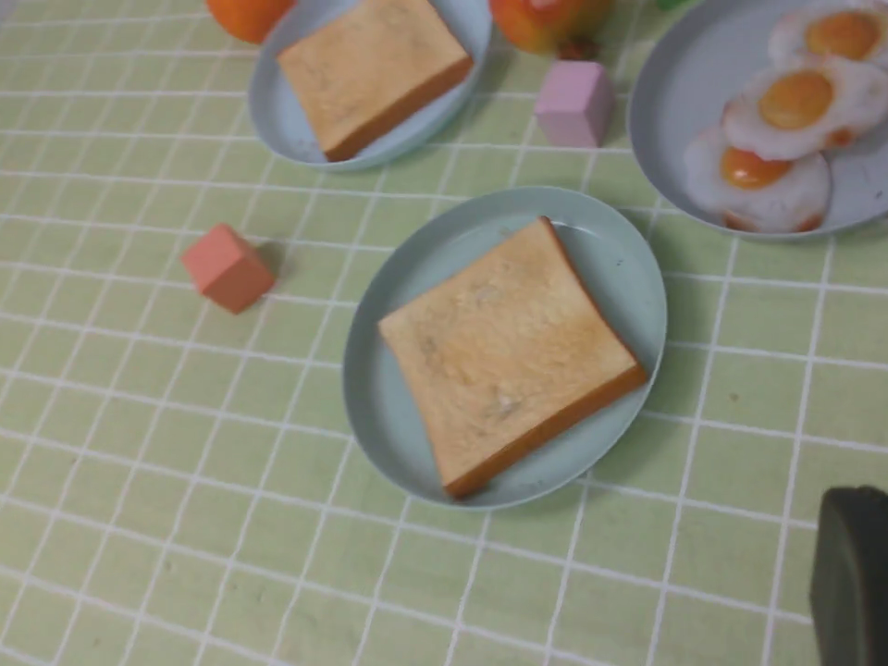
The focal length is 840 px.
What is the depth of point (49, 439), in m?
0.55
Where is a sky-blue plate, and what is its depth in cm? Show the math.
Pixel: (608, 248)
Opposite edges: (380, 471), (629, 222)
Size in the image = sqrt((629 - 380)^2 + (471 - 222)^2) = 352 px
True size ≈ 18.9 cm
Distance from the camera = focal length * true size / size in the image = 840 * 18.9 / 352 = 45.1 cm
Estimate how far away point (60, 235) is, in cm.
63.4
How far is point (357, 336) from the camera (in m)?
0.48
